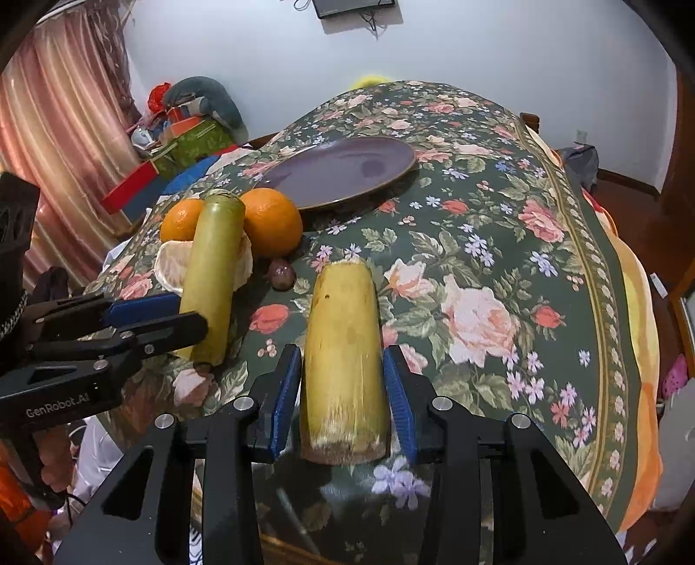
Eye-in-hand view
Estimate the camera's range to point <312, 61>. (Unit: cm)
108.7 centimeters.
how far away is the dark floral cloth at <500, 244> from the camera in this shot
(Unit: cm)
18.0 centimeters.
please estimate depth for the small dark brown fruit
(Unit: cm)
19.0 centimeters.
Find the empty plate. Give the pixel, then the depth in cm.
<339, 172>, 29.9 centimeters
